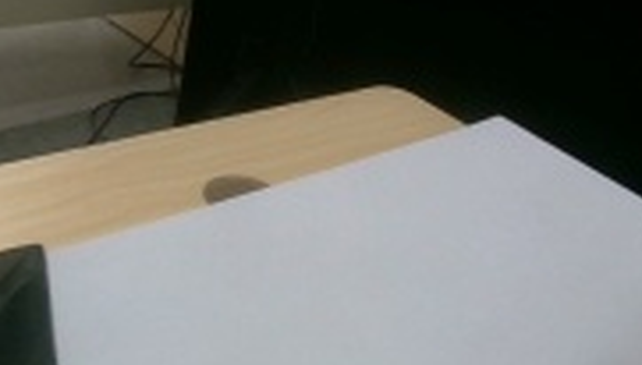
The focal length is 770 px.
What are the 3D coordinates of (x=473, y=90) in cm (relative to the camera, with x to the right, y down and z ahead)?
(26.2, -15.8, 136.3)

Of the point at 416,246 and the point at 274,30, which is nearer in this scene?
the point at 416,246

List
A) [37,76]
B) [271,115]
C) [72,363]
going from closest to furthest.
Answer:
1. [72,363]
2. [271,115]
3. [37,76]

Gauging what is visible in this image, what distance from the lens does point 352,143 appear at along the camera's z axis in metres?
0.559

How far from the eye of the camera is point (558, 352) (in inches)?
14.74

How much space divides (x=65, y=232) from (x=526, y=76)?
3.385ft

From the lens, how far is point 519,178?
1.733 feet

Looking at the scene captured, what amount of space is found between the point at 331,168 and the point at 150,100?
1.623 m

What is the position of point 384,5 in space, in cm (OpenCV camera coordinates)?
(11.5, -32.1, 143.8)

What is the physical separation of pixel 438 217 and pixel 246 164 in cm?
12.7

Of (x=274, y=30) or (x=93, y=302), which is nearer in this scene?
(x=93, y=302)

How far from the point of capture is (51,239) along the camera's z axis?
380 mm

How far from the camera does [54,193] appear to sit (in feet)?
1.357

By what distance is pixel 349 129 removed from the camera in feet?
1.905

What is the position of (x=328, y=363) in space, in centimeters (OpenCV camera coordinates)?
(0.3, 7.7, 32.5)

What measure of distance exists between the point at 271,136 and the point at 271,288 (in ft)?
0.644

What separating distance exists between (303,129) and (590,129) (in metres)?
0.804

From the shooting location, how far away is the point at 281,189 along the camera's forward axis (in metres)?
0.438

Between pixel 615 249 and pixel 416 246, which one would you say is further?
pixel 615 249

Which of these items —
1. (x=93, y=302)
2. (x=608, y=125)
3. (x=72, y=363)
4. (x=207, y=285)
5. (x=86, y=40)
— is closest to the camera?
(x=72, y=363)

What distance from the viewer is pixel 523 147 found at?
0.577 m

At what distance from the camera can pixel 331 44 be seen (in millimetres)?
1549

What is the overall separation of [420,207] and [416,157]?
0.207 feet
